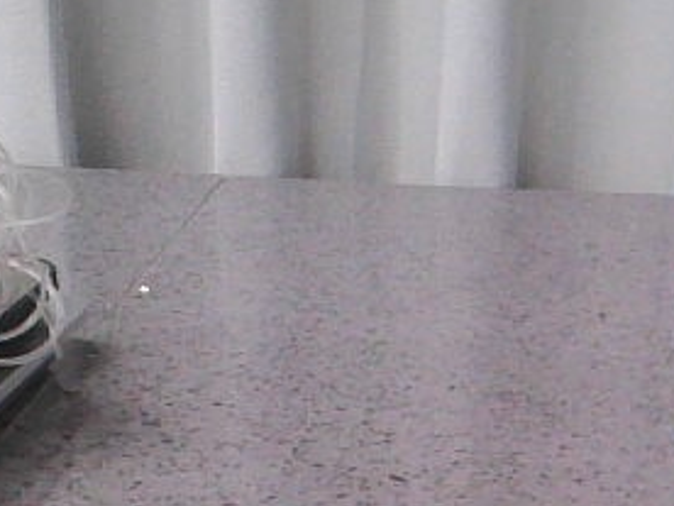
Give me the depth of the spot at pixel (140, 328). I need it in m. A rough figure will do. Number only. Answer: 0.48
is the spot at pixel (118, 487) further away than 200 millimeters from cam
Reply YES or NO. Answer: YES
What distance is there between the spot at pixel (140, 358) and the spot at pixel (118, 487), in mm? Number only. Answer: 98
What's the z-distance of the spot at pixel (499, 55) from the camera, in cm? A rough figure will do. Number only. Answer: 68
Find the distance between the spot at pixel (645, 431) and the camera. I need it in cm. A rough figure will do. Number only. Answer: 39
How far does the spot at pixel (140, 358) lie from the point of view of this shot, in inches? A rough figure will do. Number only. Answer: 18
